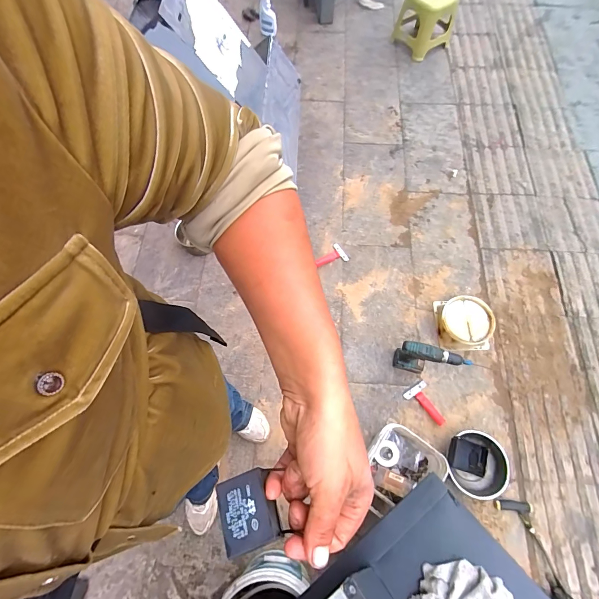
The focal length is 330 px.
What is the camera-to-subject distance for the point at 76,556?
0.254 m

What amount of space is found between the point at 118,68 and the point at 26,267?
10.0 cm

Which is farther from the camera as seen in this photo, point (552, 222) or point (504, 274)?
point (552, 222)

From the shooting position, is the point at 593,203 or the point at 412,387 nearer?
the point at 412,387

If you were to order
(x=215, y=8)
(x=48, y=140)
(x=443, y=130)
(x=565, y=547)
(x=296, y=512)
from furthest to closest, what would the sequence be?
(x=443, y=130) → (x=215, y=8) → (x=565, y=547) → (x=296, y=512) → (x=48, y=140)

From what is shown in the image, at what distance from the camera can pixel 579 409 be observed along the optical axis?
1261mm

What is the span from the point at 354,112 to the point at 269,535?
1.917m

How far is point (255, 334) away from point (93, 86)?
45.79 inches

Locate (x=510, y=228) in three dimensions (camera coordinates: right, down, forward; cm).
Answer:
(100.1, -33.6, 155.2)

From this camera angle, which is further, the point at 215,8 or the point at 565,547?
the point at 215,8

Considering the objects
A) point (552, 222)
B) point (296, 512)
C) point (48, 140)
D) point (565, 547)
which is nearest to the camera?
point (48, 140)

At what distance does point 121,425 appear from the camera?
223 mm

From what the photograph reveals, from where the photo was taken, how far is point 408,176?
1.610 meters

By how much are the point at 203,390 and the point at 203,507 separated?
2.723 feet

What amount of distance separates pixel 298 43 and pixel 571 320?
6.625 ft

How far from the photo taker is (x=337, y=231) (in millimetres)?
1459

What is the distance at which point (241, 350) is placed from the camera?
1.250 metres

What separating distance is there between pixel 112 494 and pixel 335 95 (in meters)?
1.937

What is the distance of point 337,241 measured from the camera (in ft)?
4.709

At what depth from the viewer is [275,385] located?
4.007ft

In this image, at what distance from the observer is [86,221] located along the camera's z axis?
14.8 cm

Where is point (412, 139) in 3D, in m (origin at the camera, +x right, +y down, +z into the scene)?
(0.593, -0.835, 1.712)

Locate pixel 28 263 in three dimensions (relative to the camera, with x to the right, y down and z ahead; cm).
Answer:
(-10.8, -1.4, 13.0)
